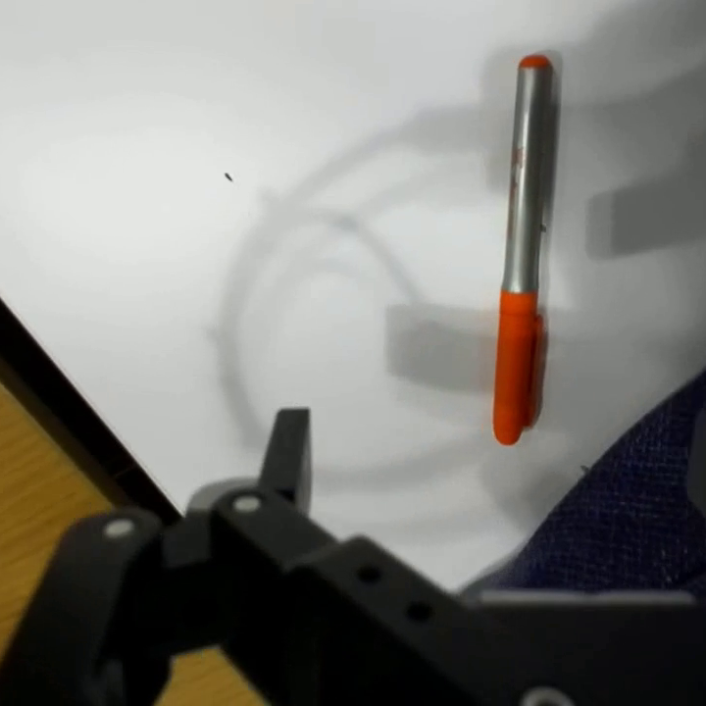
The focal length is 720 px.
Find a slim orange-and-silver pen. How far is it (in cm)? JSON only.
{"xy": [523, 226], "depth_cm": 24.1}
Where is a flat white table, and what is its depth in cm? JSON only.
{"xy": [74, 196], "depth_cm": 27.3}
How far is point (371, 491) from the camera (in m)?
0.305
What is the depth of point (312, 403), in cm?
29.2
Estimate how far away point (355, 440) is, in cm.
29.6
